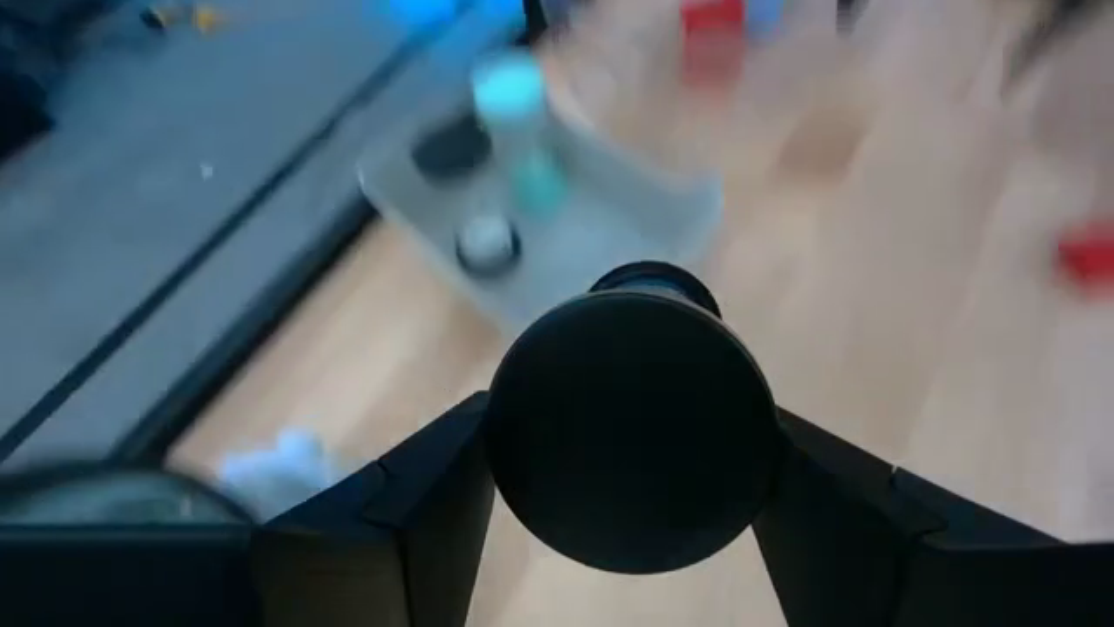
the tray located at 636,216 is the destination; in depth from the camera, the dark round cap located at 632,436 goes farther
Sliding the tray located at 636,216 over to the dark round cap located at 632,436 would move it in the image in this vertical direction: down.
